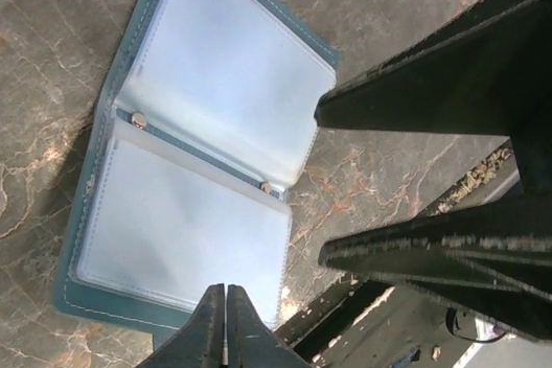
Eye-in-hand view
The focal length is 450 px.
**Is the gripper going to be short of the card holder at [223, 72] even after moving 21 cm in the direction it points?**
No.

